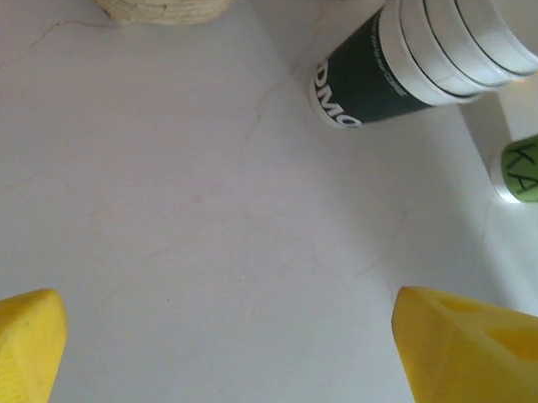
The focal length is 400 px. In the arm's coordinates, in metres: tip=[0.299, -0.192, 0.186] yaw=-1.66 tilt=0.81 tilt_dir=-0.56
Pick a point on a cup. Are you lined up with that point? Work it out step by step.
Cup: pixel (516, 165)
Spot straight below the gripper: (111, 282)
Error right in the picture ~ 0.380 m
Error up in the picture ~ 0.100 m
Picture right, in the arm's axes = (cos(yaw), sin(yaw)) = (cos(-1.66), sin(-1.66)) = (-0.089, -0.996)
Picture up, in the arm's axes = (-sin(yaw), cos(yaw)) = (0.996, -0.089)
Move = error right * picture right + error up * picture up = 0.380 * (-0.089, -0.996) + 0.100 * (0.996, -0.089) = (0.066, -0.387) m
Target = tip + move = (0.299, -0.192) + (0.066, -0.387) = (0.365, -0.579) m
Distance to move = sqrt(0.066**2 + (-0.387)**2) = 0.393 m
Lined up (within 0.02 m)? 0.393 >= 0.02, so no
